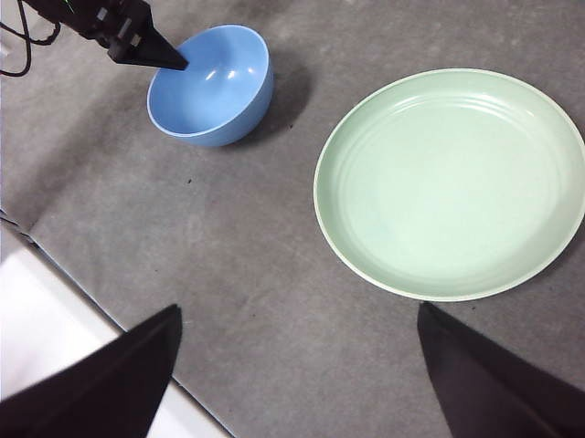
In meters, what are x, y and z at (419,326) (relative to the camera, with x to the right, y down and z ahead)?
(0.035, 0.032, 0.122)

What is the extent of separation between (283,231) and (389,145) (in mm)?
123

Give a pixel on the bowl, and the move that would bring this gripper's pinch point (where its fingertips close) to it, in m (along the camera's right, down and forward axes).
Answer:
(215, 87), offset (-0.098, -0.180, 0.352)

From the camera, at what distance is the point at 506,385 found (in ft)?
0.256

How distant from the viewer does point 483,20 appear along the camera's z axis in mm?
396

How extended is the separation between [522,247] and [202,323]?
0.872ft

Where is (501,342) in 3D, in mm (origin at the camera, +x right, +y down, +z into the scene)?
(138, 86, 284)

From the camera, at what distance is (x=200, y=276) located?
0.387 meters

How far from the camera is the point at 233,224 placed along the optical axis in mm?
398

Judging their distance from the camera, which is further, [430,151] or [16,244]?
[16,244]

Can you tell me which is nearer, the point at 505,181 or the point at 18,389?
the point at 505,181

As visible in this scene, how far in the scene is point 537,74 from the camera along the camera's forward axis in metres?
0.354

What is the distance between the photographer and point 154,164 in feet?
1.533

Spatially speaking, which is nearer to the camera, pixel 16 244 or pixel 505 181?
pixel 505 181

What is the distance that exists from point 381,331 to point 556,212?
0.152 m

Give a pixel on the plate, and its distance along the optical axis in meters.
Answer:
[453,182], 0.336 meters

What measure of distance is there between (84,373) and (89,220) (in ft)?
1.410

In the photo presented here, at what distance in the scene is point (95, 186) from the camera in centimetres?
48.5

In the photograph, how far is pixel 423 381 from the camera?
291mm
